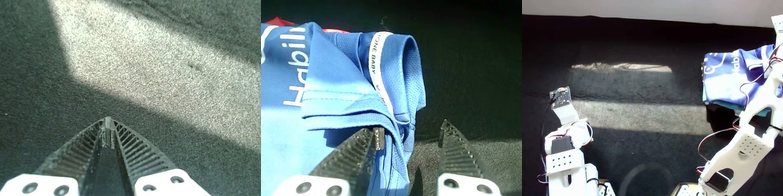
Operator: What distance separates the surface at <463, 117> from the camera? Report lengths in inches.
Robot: 12.0 inches.
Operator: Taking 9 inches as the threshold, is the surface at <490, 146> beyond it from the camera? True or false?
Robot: True.
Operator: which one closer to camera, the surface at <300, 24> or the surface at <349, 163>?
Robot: The surface at <349, 163>.
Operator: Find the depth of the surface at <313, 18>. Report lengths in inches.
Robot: 9.4 inches.
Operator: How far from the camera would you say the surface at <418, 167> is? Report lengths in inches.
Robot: 11.1 inches.
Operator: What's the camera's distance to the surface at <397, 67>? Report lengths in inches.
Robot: 5.9 inches.
